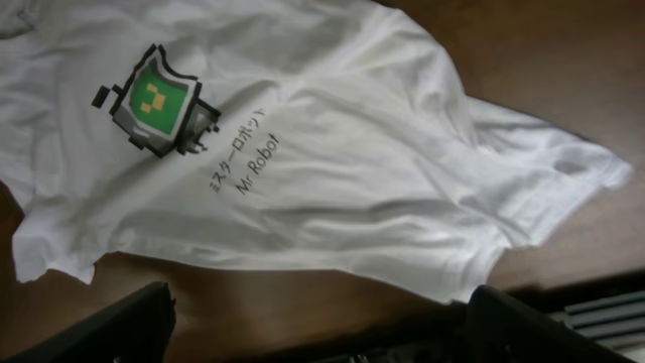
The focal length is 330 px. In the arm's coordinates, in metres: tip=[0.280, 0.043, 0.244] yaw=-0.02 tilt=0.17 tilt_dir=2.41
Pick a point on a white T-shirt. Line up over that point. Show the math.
White T-shirt: pixel (368, 175)
Going straight down, the gripper lands at: (353, 137)
Error right in the image: about 0.018 m
Error up in the image: about -0.041 m
Image right, in the arm's axes = (cos(yaw), sin(yaw)) = (cos(-0.02), sin(-0.02)) = (1.000, -0.020)
Image up, in the arm's axes = (-sin(yaw), cos(yaw)) = (0.020, 1.000)
Move = error right * image right + error up * image up = 0.018 * (1.000, -0.020) + (-0.041) * (0.020, 1.000) = (0.017, -0.041) m
Target = tip + move = (0.280, 0.043) + (0.017, -0.041) = (0.297, 0.002) m
Distance to move = sqrt(0.017^2 + (-0.041)^2) = 0.044 m
Lined up already (within 0.02 m)? 0.044 >= 0.02, so no
